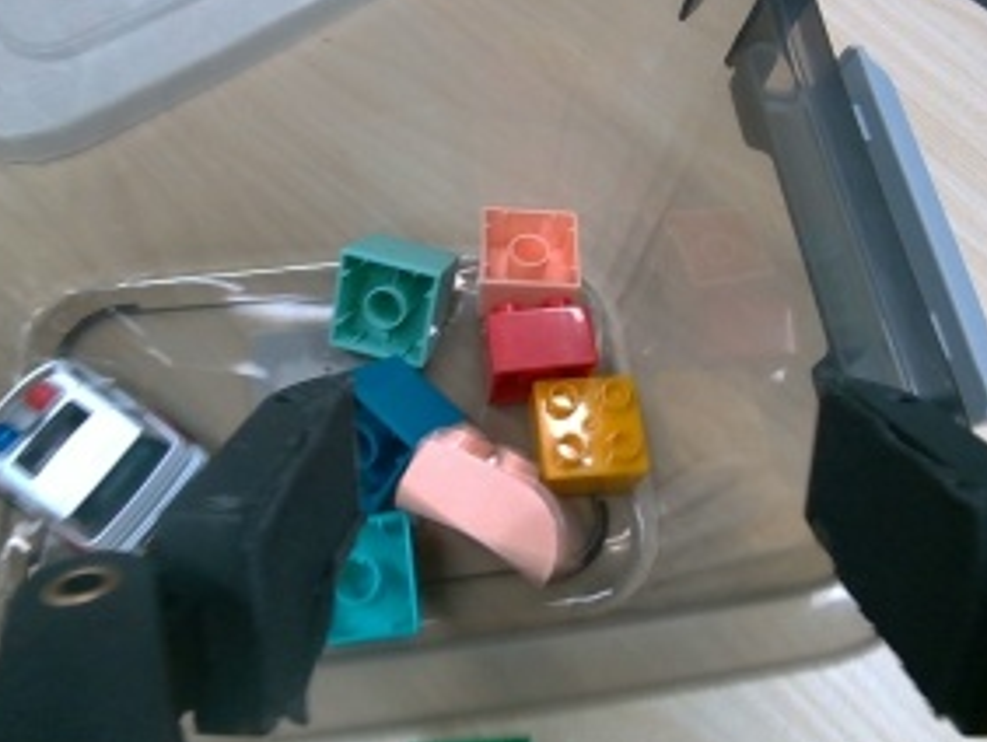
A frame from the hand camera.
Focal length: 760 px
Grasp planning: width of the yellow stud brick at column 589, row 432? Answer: 3.3 cm
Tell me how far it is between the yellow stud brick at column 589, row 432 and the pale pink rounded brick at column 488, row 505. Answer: 4.3 cm
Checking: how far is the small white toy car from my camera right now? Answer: 19.3 cm
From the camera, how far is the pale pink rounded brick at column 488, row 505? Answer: 20.1 cm
